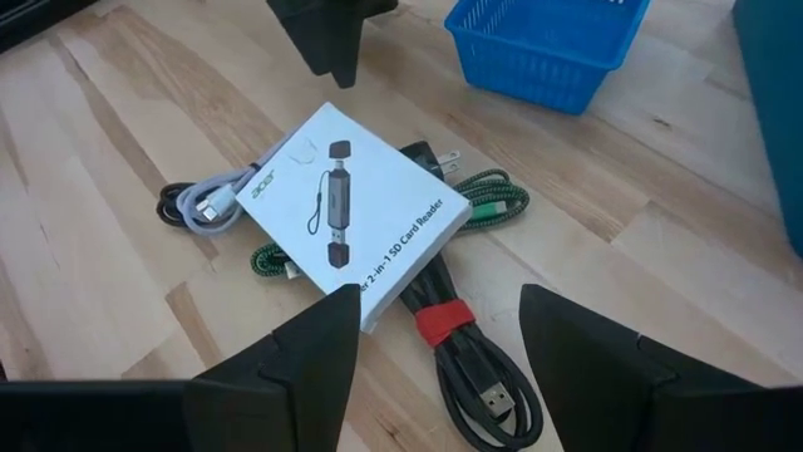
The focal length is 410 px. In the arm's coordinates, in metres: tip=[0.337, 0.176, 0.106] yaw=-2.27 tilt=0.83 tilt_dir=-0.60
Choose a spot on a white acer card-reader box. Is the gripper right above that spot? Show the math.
White acer card-reader box: at (345, 215)
Spot straight below the gripper: (447, 360)
Gap right in the image ≈ -0.052 m
Gap up in the image ≈ 0.074 m
Image right, in the arm's axes = (cos(yaw), sin(yaw)) = (cos(-2.27), sin(-2.27)) = (-0.644, -0.765)
Image up, in the arm's axes = (-sin(yaw), cos(yaw)) = (0.765, -0.644)
Move = gap right * image right + gap up * image up = -0.052 * (-0.644, -0.765) + 0.074 * (0.765, -0.644) = (0.090, -0.008) m
Goal = tip + move = (0.337, 0.176) + (0.090, -0.008) = (0.427, 0.168) m
Distance to move = sqrt(0.090^2 + (-0.008)^2) = 0.090 m
Lined up (within 0.02 m)? 0.090 >= 0.02, so no
